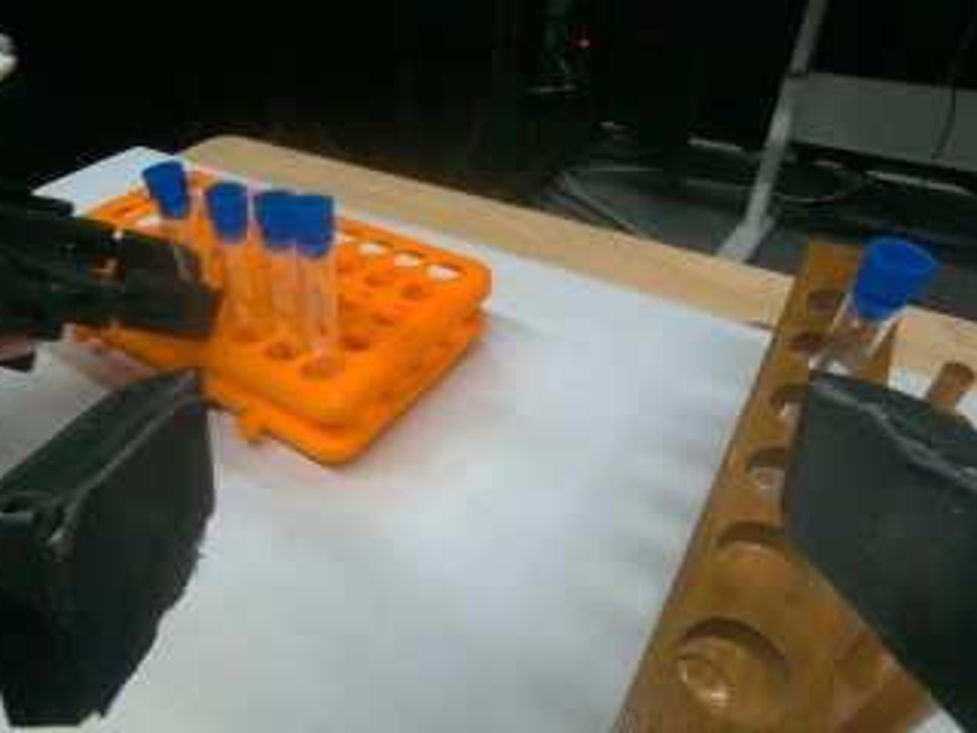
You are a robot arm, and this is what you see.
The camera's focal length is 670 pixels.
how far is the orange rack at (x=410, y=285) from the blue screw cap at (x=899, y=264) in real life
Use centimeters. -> about 19.9 centimetres
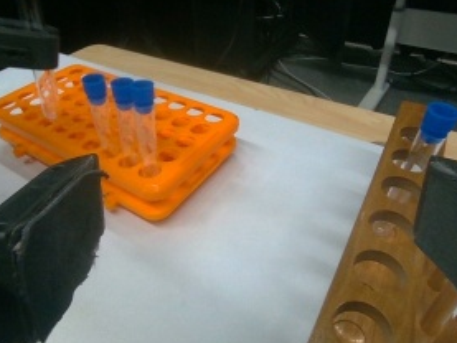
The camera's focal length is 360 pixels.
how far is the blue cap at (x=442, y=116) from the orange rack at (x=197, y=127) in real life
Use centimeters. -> about 19.8 centimetres
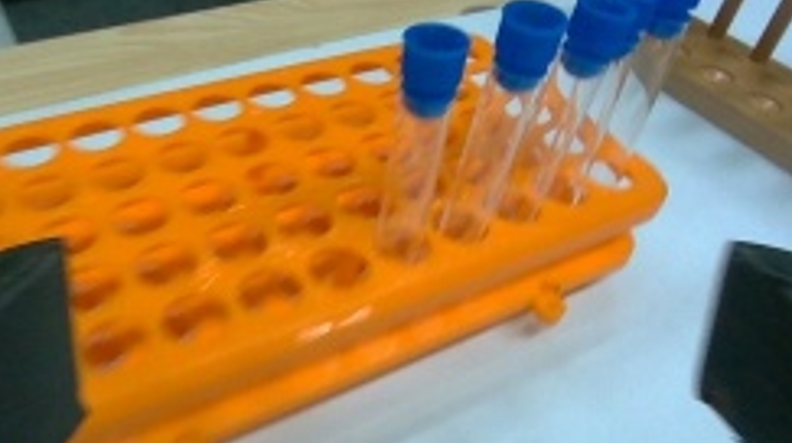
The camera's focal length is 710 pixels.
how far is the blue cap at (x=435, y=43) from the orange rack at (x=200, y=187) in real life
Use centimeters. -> about 9.4 centimetres
